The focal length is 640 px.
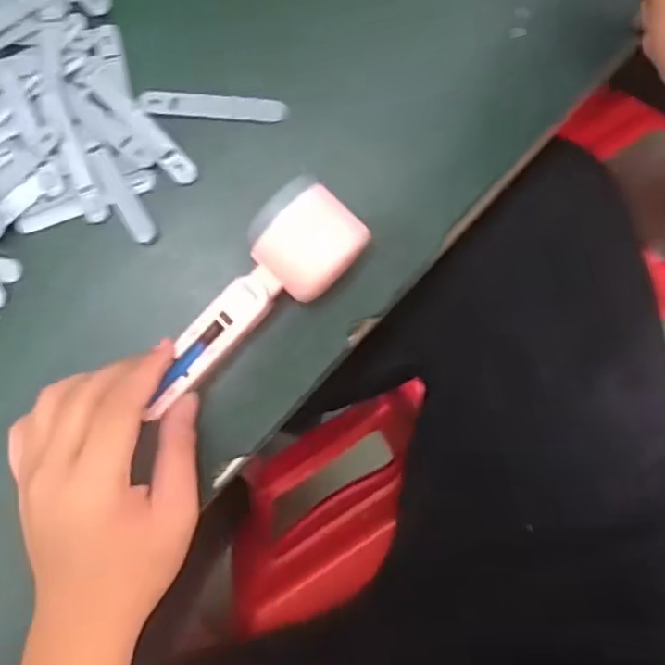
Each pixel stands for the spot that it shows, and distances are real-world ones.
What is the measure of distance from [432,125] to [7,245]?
0.290 m

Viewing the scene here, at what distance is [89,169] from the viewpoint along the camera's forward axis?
0.390m

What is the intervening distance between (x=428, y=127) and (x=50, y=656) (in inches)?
14.56

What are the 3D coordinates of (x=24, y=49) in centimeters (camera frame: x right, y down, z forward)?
(-20.9, -19.2, 38.5)

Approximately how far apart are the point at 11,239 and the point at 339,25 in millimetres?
263

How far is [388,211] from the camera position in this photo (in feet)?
1.360

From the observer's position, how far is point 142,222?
0.392 metres

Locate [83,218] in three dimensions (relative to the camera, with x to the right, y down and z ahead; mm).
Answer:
(-165, -76, 394)

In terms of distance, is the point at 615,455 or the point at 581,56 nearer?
the point at 581,56

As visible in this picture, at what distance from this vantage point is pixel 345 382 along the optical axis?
52.8cm

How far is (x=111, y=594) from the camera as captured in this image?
12.76 inches

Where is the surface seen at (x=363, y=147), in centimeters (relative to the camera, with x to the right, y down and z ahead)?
(1.8, -12.5, 42.3)

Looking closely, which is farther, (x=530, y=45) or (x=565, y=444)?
(x=565, y=444)

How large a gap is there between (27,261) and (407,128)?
0.266m

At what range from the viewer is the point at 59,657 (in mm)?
320

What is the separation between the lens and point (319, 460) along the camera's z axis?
96.0cm

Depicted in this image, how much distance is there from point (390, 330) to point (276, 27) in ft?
0.801

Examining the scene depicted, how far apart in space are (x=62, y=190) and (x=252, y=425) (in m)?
0.195

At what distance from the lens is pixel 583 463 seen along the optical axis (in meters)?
0.488

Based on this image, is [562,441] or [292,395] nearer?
[292,395]

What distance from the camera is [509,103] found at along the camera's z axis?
41.3 cm
